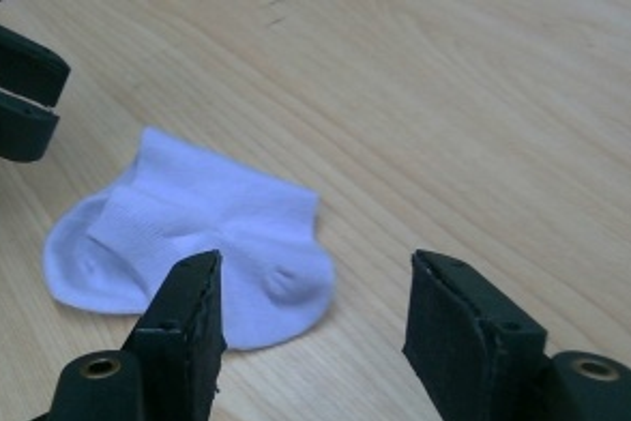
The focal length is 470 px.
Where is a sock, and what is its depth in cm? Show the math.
Location: (189, 202)
Edge pixels: (73, 207), (333, 274)
Apparent size = sqrt((333 - 73)^2 + (274 - 207)^2) = 268 px
Real size: about 11.5 cm
Depth = focal length * real size / apparent size = 470 * 11.5 / 268 = 20.2 cm
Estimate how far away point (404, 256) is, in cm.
19.2
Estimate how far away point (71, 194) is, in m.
0.225
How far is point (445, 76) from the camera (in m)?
0.256
